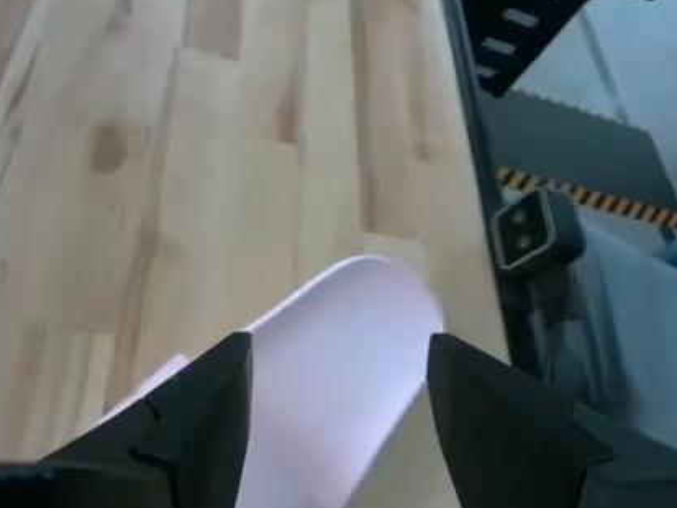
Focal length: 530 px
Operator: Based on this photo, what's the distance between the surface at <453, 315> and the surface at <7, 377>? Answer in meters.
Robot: Estimated: 0.246 meters.
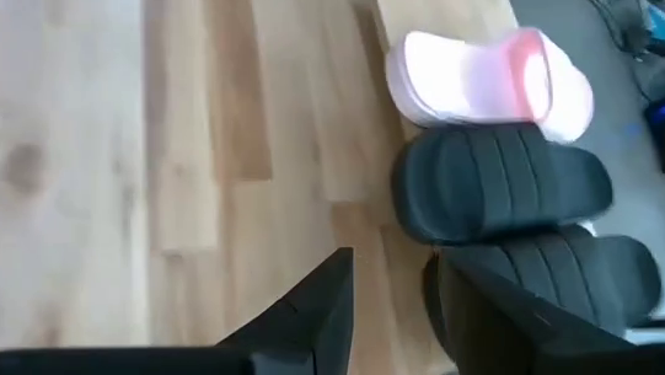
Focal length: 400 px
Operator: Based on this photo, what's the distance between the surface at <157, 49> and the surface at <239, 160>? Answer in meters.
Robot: Estimated: 0.105 meters.
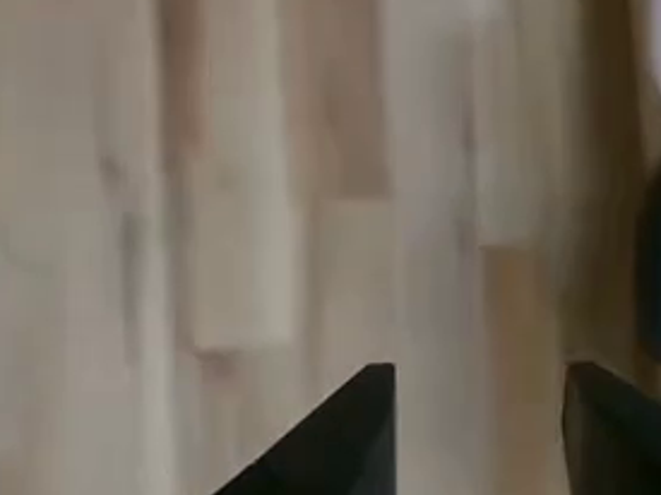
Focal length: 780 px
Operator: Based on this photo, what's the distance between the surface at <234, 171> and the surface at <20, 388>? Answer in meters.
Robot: Estimated: 0.093 meters.
